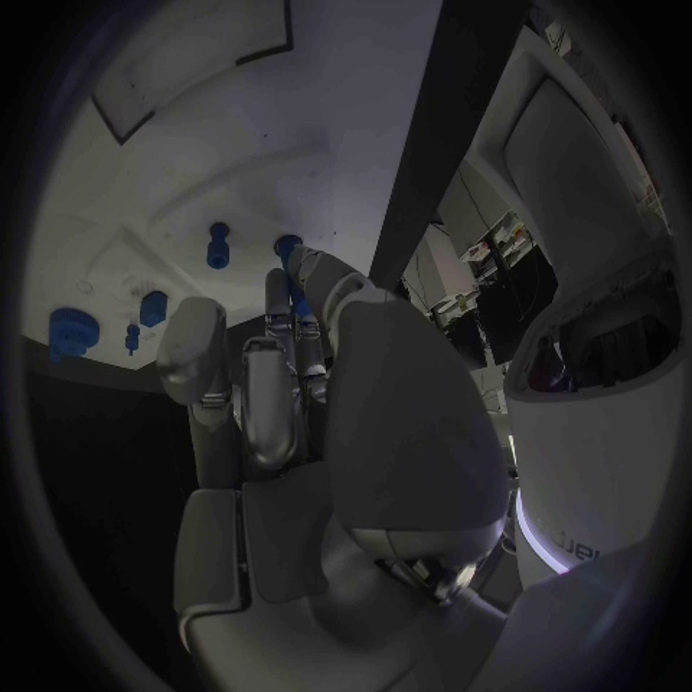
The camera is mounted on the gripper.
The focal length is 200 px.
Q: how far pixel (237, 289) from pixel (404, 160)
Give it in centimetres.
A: 15.8
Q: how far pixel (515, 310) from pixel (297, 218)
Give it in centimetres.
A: 107.8
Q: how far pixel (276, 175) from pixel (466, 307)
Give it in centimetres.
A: 181.3
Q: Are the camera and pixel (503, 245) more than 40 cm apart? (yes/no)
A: Yes
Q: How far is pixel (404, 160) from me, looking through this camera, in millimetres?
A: 104
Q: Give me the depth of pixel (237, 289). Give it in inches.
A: 6.2
